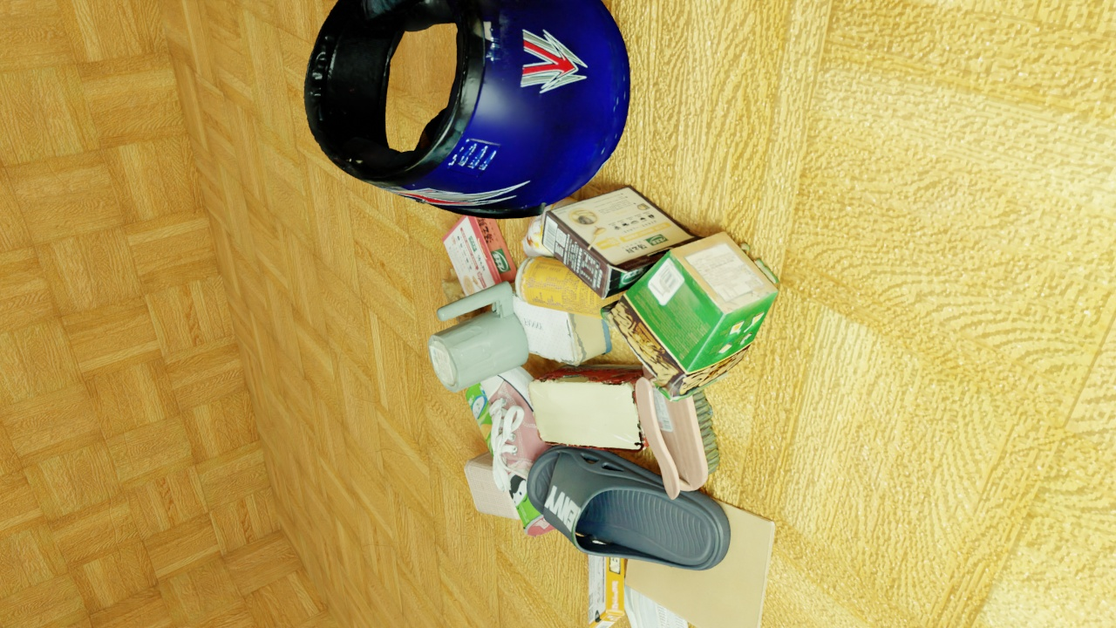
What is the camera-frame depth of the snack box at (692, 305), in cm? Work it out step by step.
Edge pixels: (643, 367), (761, 260)
Actual size across the view ≈ 14.7 cm
Size in pixels = sqrt((761 - 643)^2 + (367 - 260)^2) = 159 px
Focal length ≈ 800 px
Depth = focal length * actual size / size in pixels = 800 * 14.7 / 159 = 74.0 cm
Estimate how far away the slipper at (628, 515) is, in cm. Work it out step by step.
Edge pixels: (530, 469), (725, 556)
Actual size across the view ≈ 24.3 cm
Size in pixels = sqrt((725 - 530)^2 + (556 - 469)^2) = 214 px
Depth = focal length * actual size / size in pixels = 800 * 24.3 / 214 = 90.8 cm
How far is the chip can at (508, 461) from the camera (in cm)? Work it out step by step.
Edge pixels: (493, 376), (544, 534)
Actual size across the view ≈ 23.6 cm
Size in pixels = sqrt((544 - 493)^2 + (534 - 376)^2) = 166 px
Depth = focal length * actual size / size in pixels = 800 * 23.6 / 166 = 113.7 cm
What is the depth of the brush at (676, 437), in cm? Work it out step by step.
Edge pixels: (647, 376), (693, 491)
Actual size across the view ≈ 13.2 cm
Size in pixels = sqrt((693 - 647)^2 + (491 - 376)^2) = 124 px
Depth = focal length * actual size / size in pixels = 800 * 13.2 / 124 = 85.2 cm
